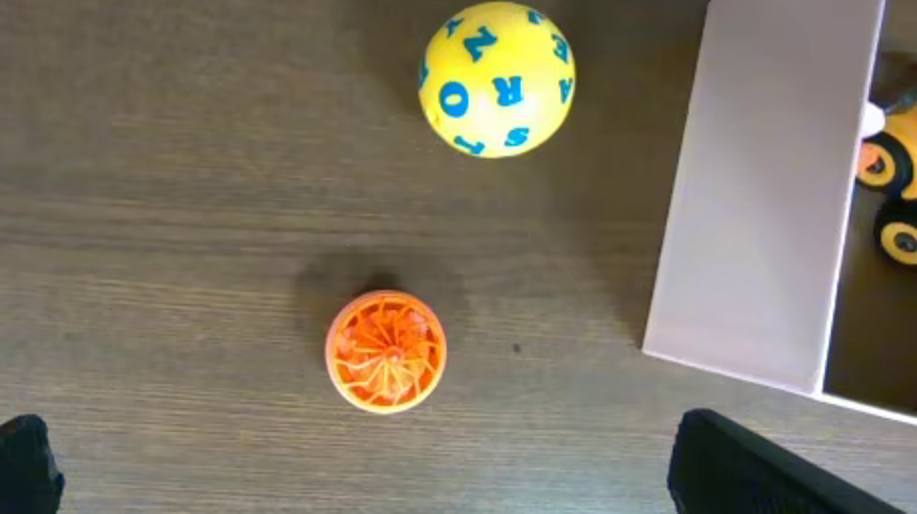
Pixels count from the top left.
### Where does the yellow ball at pixel (495, 79) sit, left or right, with respect to the gripper?
right

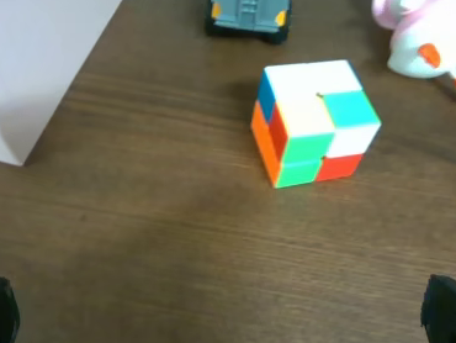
### Where does the colour cube at pixel (316, 121) sit, left or right, with respect to the gripper?
right

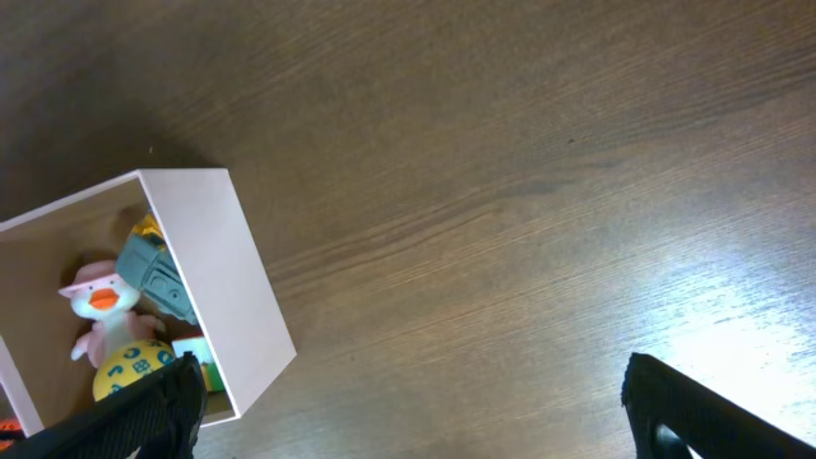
### Where does the pink hat at pixel (100, 269) sit, left or right, with respect to the gripper?
left

